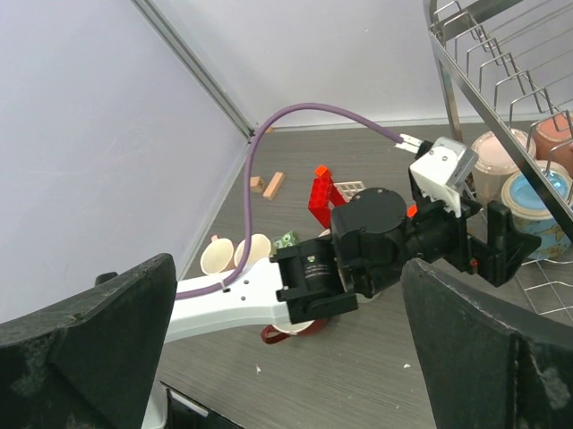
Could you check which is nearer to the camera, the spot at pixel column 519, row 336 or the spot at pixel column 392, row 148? The spot at pixel column 519, row 336
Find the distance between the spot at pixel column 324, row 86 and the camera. 92.5 cm
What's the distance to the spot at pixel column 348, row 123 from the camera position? 98.2 cm
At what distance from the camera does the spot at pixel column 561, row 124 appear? 52.8 cm
